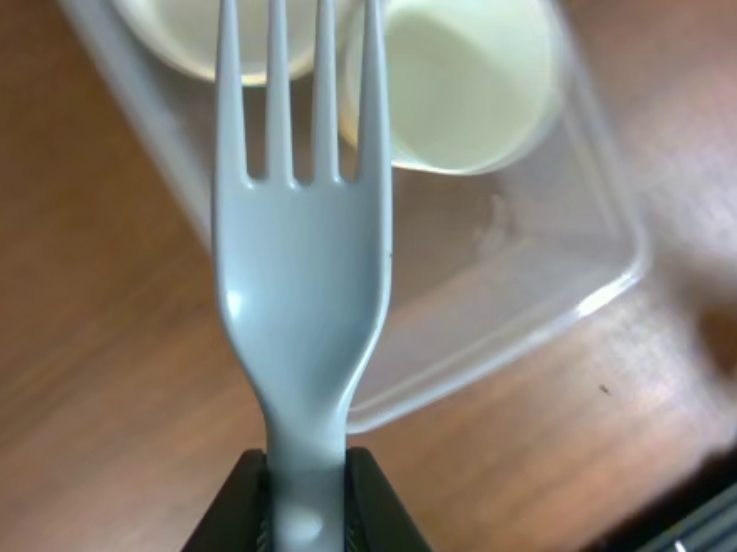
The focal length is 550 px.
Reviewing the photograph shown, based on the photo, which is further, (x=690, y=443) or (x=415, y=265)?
(x=690, y=443)

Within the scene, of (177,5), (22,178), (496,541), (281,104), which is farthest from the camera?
(496,541)

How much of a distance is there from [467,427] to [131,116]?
302 millimetres

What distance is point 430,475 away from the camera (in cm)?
39.0

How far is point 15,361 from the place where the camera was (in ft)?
1.059

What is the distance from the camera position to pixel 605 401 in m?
0.408

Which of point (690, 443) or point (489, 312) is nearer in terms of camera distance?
point (489, 312)

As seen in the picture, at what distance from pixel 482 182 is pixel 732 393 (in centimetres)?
25.3

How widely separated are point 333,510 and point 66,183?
0.303 meters

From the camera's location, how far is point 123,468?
34.6 centimetres

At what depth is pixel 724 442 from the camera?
17.04 inches

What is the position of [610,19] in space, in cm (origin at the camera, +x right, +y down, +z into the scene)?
(15.4, -16.5, 36.8)

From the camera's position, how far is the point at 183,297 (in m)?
0.338

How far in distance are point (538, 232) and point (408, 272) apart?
0.092 m

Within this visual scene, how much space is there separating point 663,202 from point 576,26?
0.133m

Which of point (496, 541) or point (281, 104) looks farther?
point (496, 541)

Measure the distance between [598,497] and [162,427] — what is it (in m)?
0.321

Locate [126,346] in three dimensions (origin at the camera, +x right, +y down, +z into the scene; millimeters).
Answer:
(-155, 45, 335)

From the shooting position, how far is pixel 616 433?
414 millimetres

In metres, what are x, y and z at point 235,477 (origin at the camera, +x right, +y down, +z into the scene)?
(-0.020, 0.030, 0.079)

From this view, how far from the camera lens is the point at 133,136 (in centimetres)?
31.9

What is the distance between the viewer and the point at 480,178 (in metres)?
0.366

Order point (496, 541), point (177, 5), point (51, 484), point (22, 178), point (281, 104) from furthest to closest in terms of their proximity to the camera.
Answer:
point (496, 541) > point (51, 484) > point (22, 178) > point (177, 5) > point (281, 104)
